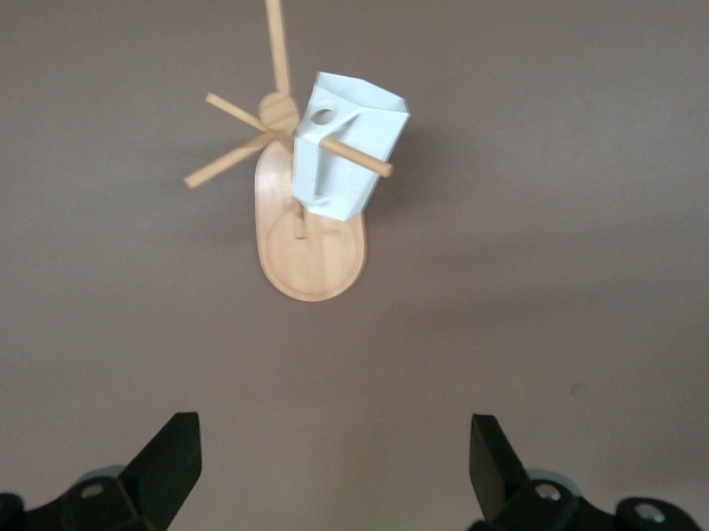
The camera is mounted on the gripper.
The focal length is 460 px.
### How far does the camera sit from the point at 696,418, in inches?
I'd estimate 26.3 inches.

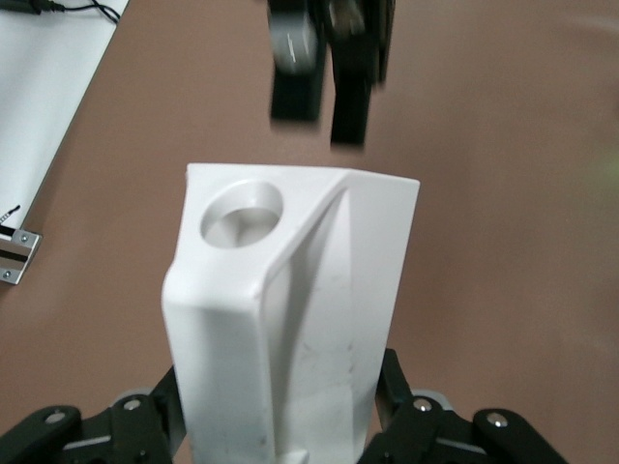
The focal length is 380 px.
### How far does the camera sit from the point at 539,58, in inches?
I'd estimate 26.5 inches.

